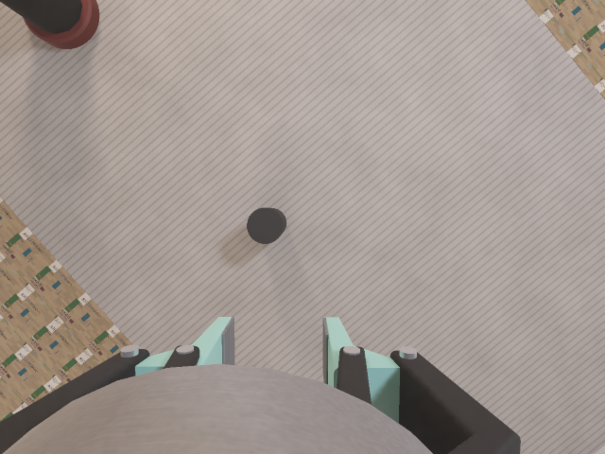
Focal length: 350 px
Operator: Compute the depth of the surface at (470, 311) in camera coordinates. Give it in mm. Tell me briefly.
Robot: Looking through the camera, the surface at (470, 311) is about 477 millimetres away.
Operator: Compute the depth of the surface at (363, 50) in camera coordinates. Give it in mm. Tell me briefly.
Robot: Looking through the camera, the surface at (363, 50) is about 460 millimetres away.
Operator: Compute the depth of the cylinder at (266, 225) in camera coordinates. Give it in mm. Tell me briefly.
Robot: Looking through the camera, the cylinder at (266, 225) is about 386 millimetres away.
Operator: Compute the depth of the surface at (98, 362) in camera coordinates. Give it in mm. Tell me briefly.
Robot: Looking through the camera, the surface at (98, 362) is about 1377 millimetres away.
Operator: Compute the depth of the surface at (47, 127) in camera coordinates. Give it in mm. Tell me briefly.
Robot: Looking through the camera, the surface at (47, 127) is about 464 millimetres away.
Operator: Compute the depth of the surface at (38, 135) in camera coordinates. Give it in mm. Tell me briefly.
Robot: Looking through the camera, the surface at (38, 135) is about 465 millimetres away.
